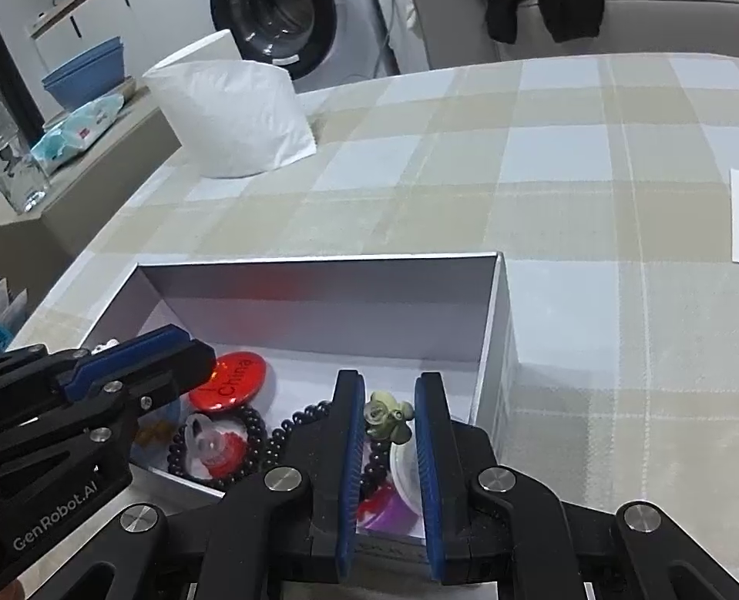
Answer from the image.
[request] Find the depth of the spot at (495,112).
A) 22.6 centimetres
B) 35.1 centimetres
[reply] B
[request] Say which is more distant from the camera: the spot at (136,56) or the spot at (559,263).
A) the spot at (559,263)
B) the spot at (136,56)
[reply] B
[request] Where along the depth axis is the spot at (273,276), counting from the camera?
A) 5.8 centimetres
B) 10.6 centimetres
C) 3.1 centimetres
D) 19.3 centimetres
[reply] D
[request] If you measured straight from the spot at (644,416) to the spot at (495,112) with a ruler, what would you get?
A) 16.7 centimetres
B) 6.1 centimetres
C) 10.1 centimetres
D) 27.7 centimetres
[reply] D
